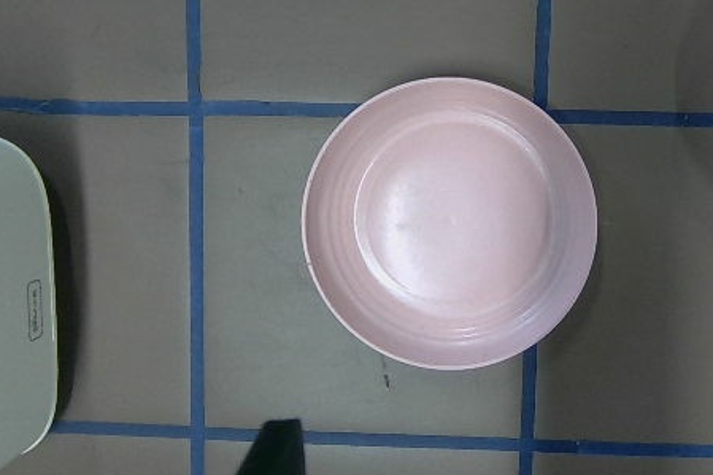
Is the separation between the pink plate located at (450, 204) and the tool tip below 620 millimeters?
yes
